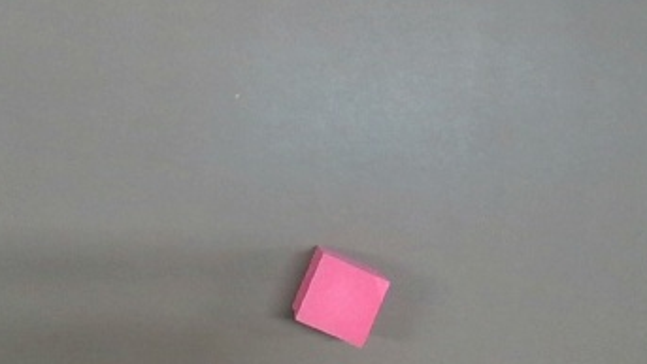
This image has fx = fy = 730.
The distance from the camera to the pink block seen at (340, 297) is 588 mm.
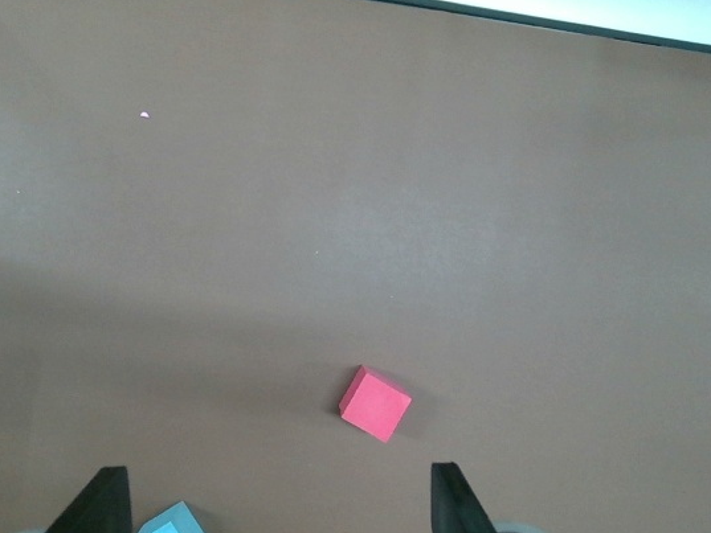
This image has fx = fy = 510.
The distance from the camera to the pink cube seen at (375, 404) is 577 mm.
